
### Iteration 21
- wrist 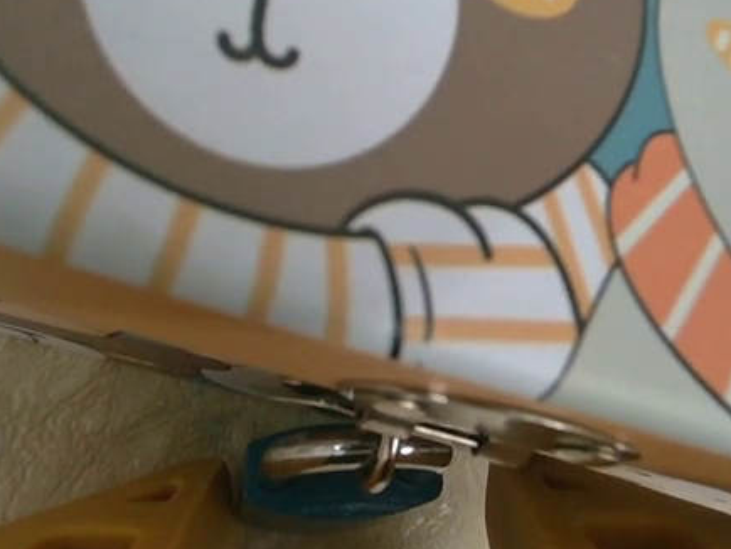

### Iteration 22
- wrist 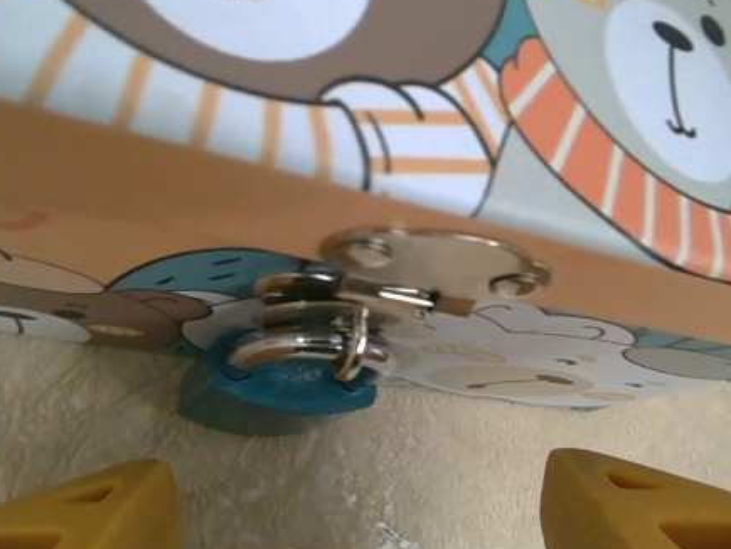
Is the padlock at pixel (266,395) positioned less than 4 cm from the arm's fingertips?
yes
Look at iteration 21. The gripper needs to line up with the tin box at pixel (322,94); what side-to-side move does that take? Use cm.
Seen from the wrist camera, the tin box at pixel (322,94) is offset from the fingertips by 0.2 cm left.
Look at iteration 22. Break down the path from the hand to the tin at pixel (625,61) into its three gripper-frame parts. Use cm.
Measured from the fingertips in the gripper frame, the tin at pixel (625,61) lies 2.8 cm right, 5.9 cm up and 0.1 cm back.
